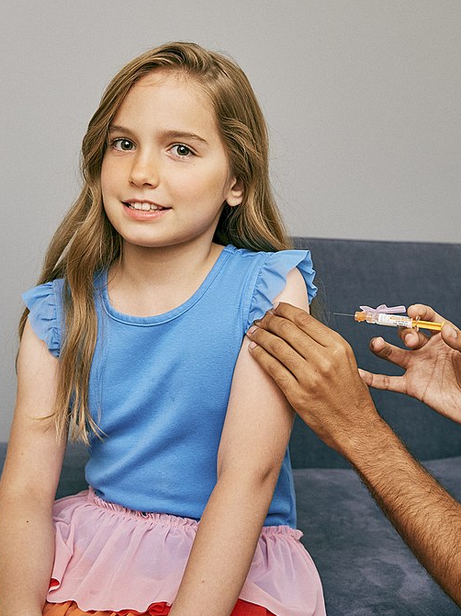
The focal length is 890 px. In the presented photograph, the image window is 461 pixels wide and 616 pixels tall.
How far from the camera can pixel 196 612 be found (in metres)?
1.09

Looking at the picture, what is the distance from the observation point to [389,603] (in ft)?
4.72

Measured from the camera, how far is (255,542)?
118 centimetres

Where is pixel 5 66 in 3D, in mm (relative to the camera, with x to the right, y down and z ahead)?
(-627, -673, 2483)

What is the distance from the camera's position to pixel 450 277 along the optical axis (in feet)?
7.68

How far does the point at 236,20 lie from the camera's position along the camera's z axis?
2708mm

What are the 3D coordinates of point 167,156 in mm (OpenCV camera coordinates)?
(-91, -218, 1288)

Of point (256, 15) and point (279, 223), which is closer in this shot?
point (279, 223)

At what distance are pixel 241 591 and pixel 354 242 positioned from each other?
123 cm

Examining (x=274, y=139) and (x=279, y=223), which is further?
(x=274, y=139)

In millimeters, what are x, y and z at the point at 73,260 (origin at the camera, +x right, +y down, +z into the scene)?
(-253, -76, 1431)

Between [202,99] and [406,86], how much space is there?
6.01 feet

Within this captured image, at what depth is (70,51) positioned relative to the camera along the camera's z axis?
2535 millimetres

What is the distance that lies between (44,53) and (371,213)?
46.3 inches

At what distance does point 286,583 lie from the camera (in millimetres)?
1281

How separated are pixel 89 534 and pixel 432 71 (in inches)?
87.3

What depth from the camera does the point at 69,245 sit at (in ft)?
4.85

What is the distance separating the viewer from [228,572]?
1134 mm

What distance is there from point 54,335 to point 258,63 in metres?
1.63

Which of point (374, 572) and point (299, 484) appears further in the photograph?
point (299, 484)

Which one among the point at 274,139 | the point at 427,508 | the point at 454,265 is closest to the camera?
the point at 427,508

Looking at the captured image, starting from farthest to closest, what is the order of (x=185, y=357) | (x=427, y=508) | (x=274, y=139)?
(x=274, y=139), (x=185, y=357), (x=427, y=508)

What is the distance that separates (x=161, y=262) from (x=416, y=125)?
6.14ft
